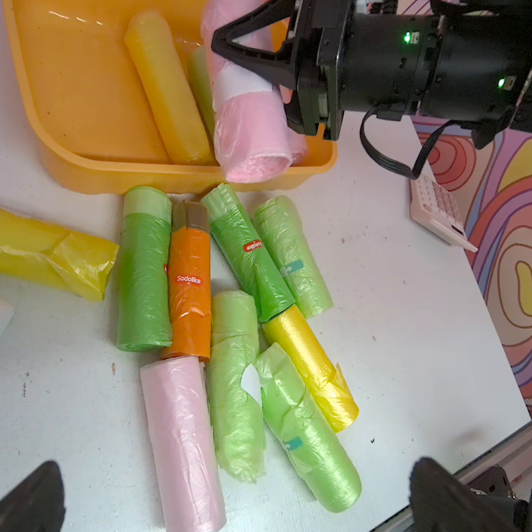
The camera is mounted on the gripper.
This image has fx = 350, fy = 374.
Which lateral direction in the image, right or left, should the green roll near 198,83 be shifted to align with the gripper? right
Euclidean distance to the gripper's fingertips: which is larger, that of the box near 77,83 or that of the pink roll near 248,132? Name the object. box
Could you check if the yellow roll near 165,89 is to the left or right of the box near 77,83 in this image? right
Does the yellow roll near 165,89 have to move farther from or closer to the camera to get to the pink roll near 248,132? closer
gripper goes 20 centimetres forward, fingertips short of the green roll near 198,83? yes
